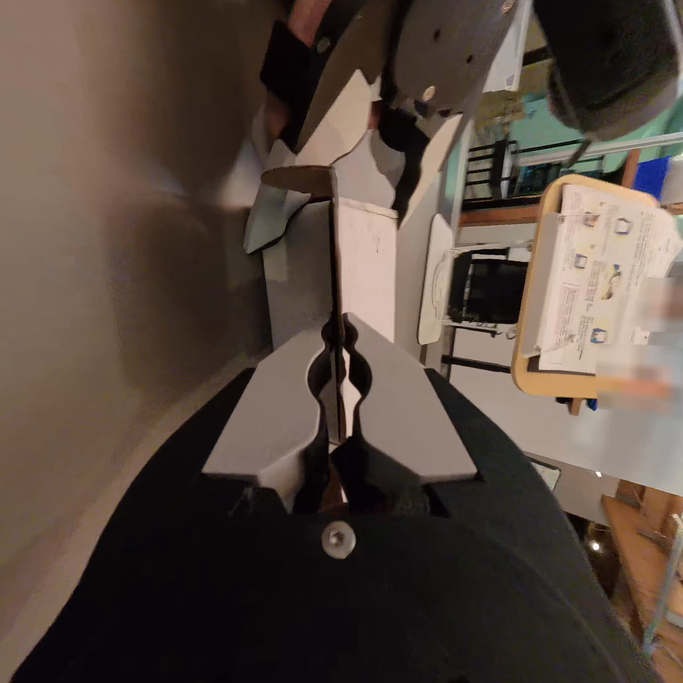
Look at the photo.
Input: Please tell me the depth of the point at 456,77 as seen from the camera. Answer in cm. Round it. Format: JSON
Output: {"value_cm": 14}
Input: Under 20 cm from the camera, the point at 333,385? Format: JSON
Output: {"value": true}
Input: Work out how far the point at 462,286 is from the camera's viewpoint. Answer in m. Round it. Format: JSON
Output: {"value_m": 2.06}
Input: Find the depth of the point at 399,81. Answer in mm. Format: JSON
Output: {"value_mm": 125}
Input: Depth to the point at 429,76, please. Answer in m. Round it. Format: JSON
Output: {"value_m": 0.13}
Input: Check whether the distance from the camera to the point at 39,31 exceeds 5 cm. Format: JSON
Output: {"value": true}
